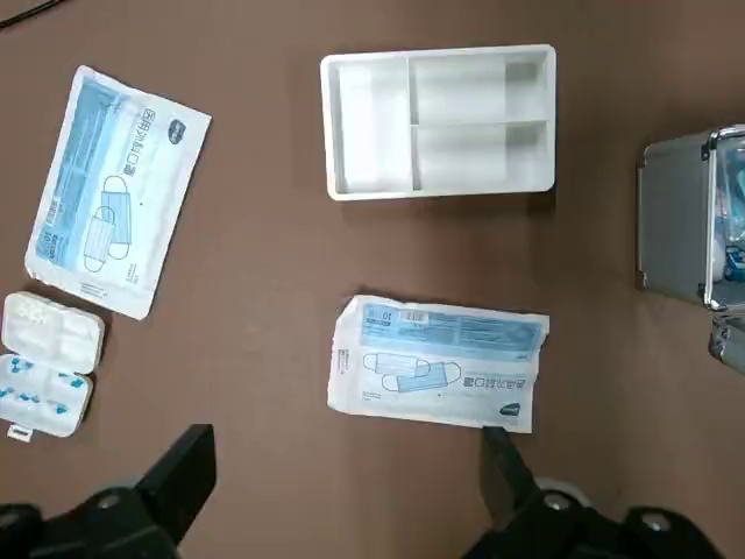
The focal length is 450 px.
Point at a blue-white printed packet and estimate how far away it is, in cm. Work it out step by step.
Position in the image: (437, 360)
Opposite edges: (331, 351), (536, 374)
Size in pixels = √((536 - 331)² + (374 - 351)²) = 206 px
Actual size ≈ 24.0 cm
Distance = focal length × actual size / size in pixels = 450 × 24.0 / 206 = 52.4 cm
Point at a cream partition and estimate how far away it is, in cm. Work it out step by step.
Position in the image: (437, 119)
Opposite edges: (323, 128), (555, 118)
Size in pixels = √((555 - 323)² + (128 - 118)²) = 232 px
Actual size ≈ 23.5 cm
Distance = focal length × actual size / size in pixels = 450 × 23.5 / 232 = 45.6 cm
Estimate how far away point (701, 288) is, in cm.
40.2
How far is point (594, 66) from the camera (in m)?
0.477
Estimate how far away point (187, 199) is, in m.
0.505
